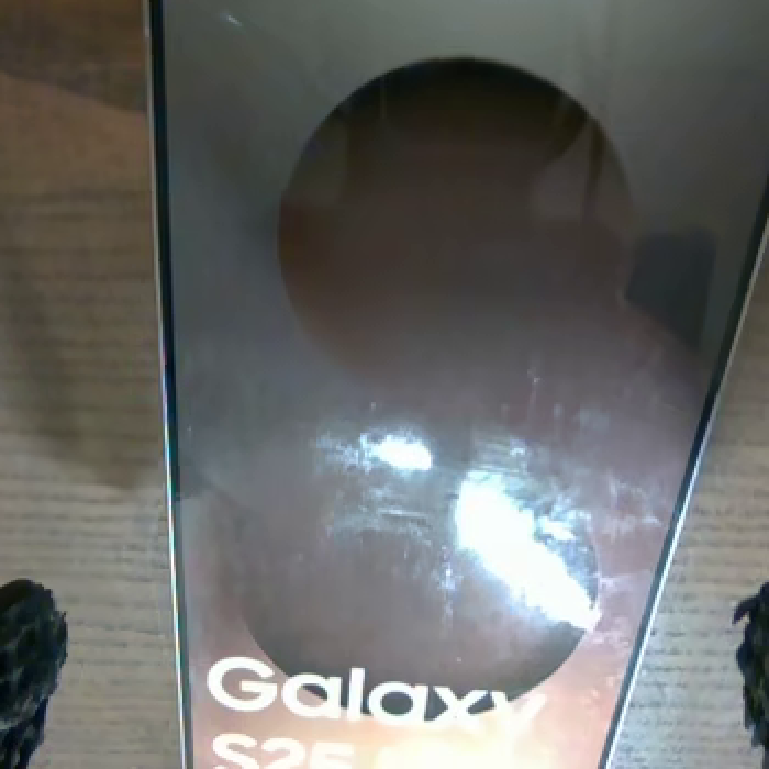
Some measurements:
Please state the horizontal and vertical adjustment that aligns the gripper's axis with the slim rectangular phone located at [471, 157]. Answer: The alignment correction needed for the slim rectangular phone located at [471, 157] in gripper coordinates is 0.8 centimeters right and 5.8 centimeters up.
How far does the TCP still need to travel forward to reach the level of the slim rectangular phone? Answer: Roughly 1.7 centimeters.
